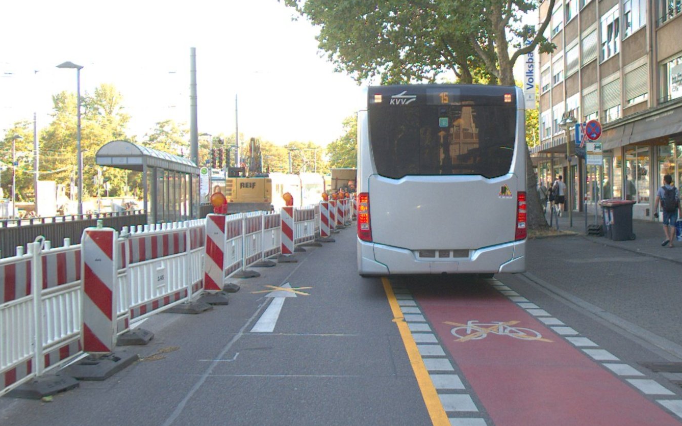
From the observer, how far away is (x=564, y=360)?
768 cm

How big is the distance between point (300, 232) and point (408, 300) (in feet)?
34.4

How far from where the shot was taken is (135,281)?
8919 mm

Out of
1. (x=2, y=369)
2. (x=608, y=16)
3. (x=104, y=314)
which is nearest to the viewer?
(x=2, y=369)

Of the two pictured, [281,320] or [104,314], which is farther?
[281,320]

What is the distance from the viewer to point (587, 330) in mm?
9431

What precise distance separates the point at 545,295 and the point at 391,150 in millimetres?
3256

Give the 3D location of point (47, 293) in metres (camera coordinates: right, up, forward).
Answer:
(-2.33, -0.61, 6.78)

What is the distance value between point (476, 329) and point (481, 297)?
2.89 meters

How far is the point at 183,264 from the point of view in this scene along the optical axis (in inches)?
415

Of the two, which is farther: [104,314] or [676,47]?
[676,47]

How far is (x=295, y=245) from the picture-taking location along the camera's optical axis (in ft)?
61.4

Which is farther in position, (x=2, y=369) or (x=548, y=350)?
(x=548, y=350)

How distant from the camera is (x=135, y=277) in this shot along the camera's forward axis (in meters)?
8.90

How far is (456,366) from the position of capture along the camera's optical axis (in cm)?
743

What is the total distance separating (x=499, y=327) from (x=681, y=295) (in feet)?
12.8

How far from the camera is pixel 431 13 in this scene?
2915cm

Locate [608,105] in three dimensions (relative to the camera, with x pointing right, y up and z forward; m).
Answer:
(12.25, 4.71, 36.90)

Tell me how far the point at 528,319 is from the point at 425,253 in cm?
204

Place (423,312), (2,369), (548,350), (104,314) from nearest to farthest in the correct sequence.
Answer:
(2,369)
(104,314)
(548,350)
(423,312)

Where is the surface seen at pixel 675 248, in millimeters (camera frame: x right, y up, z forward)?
(7604, -781, 18289)

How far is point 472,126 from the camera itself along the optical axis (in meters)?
11.5

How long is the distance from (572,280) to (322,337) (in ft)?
22.9
